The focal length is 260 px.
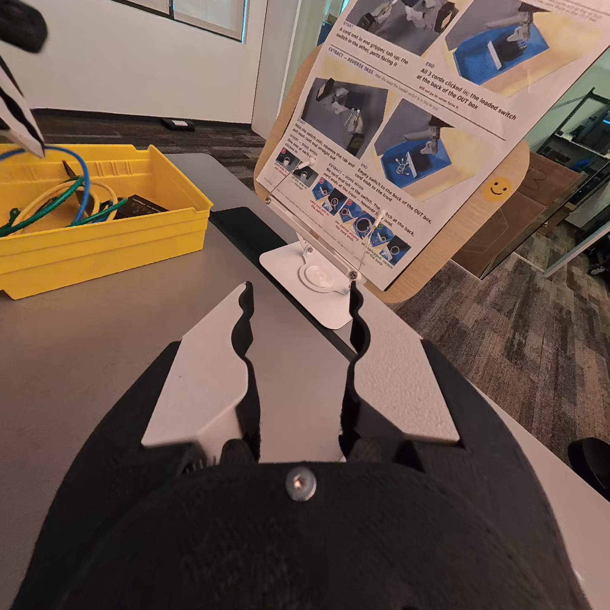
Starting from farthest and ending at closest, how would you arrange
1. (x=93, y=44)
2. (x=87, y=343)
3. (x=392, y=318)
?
(x=93, y=44) > (x=87, y=343) > (x=392, y=318)

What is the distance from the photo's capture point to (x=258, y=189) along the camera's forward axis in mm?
442

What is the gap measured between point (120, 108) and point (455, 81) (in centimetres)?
305.8

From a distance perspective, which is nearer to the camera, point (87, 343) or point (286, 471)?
point (286, 471)

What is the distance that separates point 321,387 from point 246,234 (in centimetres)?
37.2

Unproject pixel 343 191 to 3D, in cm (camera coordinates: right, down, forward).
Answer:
(5.5, -16.3, 36.5)

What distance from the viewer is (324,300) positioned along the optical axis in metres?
0.506

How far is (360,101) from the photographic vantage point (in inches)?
13.20

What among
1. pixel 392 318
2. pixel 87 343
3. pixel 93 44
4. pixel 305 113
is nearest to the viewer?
pixel 392 318

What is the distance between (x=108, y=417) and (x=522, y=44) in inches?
17.35

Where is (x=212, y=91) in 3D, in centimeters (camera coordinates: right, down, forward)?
(-96.9, -223.3, 267.3)

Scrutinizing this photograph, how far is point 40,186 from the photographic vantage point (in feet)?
1.361

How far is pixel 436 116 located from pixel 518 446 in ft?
1.177

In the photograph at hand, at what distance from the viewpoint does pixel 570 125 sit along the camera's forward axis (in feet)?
15.223

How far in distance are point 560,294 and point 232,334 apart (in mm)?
3886

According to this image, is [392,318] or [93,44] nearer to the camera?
[392,318]

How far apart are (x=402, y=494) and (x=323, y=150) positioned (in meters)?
0.416

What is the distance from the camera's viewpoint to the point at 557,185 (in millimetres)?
1831

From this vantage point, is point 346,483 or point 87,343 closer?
point 346,483

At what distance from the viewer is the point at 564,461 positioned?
1339mm

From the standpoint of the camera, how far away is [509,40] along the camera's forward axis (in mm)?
262

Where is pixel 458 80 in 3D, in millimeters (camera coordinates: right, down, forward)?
(169, -249, 282)

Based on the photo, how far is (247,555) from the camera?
42 millimetres
